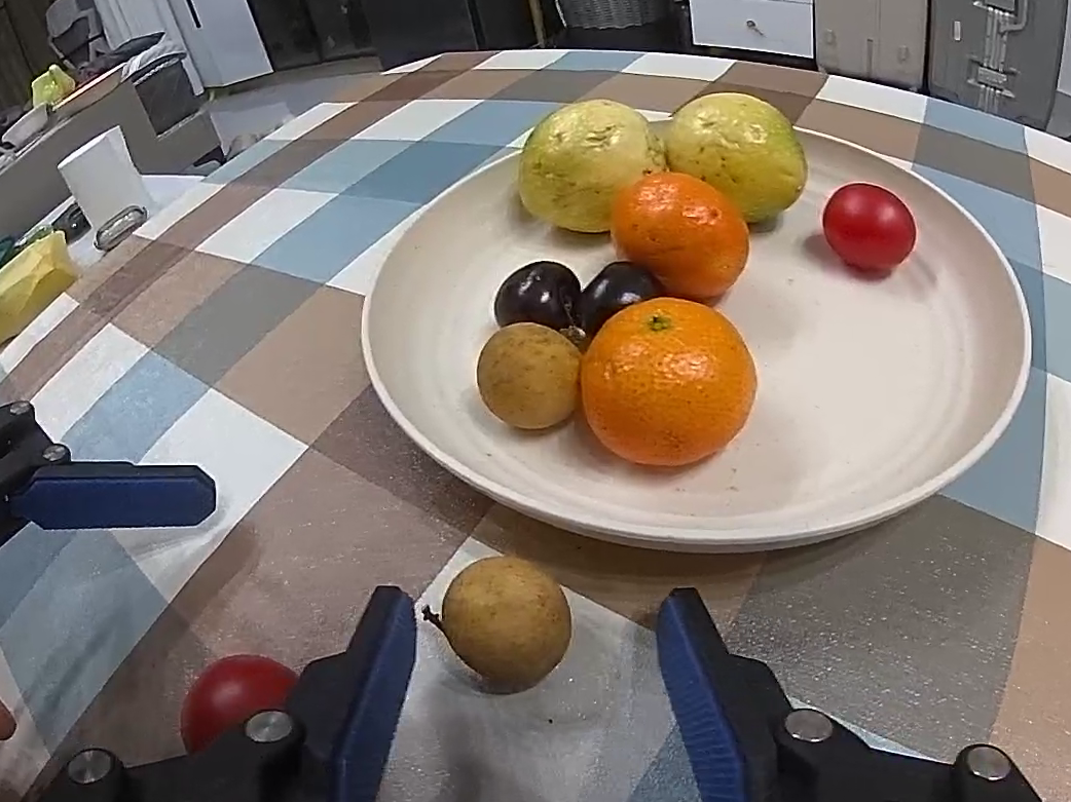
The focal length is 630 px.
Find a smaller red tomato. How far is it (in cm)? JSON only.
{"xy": [865, 222], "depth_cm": 16.9}
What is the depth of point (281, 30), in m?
2.225
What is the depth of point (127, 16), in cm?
216.7
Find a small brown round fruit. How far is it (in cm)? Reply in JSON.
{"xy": [529, 366], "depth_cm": 14.7}
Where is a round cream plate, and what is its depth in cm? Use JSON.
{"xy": [889, 384], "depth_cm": 15.3}
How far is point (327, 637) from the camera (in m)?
0.143
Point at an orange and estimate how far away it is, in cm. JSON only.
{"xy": [666, 379], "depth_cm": 12.9}
